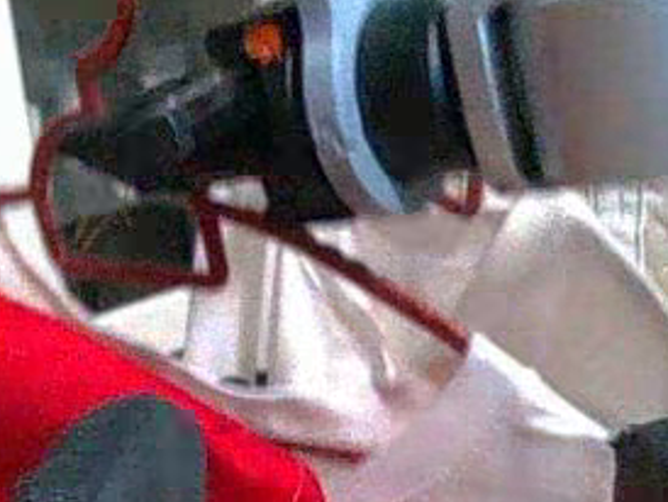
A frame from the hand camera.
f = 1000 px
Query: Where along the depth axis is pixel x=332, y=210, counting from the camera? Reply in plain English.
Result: The image puts pixel x=332, y=210 at a depth of 251 mm.
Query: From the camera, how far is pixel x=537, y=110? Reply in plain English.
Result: Pixel x=537, y=110 appears at a camera distance of 220 mm.
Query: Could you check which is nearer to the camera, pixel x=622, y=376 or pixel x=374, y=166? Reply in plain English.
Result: The nearer to the camera, of pixel x=622, y=376 and pixel x=374, y=166, is pixel x=374, y=166.
